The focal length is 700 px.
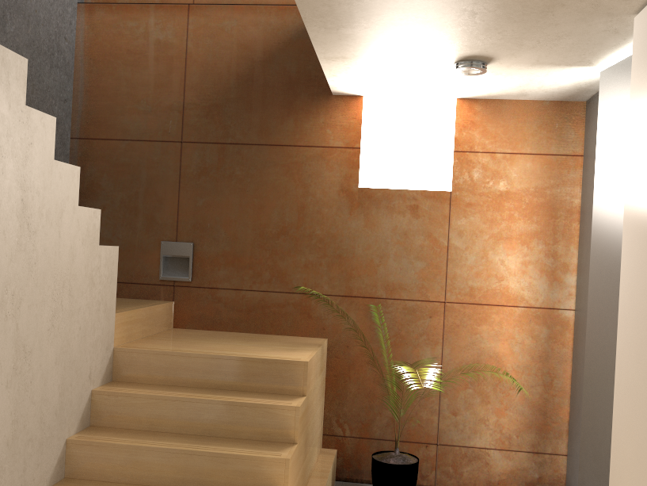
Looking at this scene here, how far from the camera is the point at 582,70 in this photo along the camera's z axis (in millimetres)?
3771

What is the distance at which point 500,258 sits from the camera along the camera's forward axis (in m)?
4.50

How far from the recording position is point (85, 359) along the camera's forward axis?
11.1 feet

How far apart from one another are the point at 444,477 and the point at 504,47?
2.68 metres

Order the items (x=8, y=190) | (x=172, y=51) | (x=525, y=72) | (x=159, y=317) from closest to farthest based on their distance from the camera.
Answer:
(x=8, y=190)
(x=525, y=72)
(x=159, y=317)
(x=172, y=51)

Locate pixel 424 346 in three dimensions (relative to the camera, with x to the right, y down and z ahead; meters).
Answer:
(0.65, 0.67, 4.54)

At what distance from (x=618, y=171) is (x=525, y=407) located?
1748 mm

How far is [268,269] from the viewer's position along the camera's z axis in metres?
4.66

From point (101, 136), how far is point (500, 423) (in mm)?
3258

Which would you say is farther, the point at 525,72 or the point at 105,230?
the point at 105,230

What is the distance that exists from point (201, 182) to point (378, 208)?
47.1 inches

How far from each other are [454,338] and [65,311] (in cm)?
245

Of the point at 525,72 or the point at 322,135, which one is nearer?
the point at 525,72

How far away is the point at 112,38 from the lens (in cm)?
480

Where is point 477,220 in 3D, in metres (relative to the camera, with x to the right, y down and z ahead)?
(0.98, -0.15, 4.52)

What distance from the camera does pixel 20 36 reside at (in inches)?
163

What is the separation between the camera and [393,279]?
4.57 m

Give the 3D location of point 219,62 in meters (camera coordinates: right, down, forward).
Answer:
(-0.70, -1.21, 4.72)

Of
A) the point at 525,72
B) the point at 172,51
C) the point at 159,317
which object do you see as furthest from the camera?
the point at 172,51

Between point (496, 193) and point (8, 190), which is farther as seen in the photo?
point (496, 193)

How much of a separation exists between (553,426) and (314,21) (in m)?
2.92

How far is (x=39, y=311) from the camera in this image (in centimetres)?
292

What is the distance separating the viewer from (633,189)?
2774 mm
